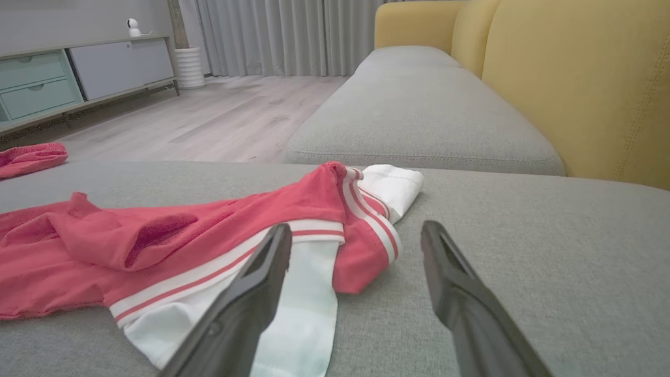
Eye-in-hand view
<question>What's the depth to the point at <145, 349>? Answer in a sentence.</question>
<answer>The depth of the point at <145, 349> is 0.187 m.</answer>
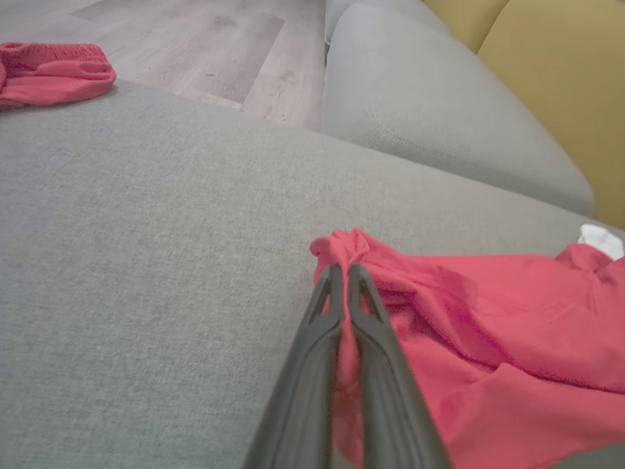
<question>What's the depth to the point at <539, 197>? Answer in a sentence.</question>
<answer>The depth of the point at <539, 197> is 0.568 m.</answer>
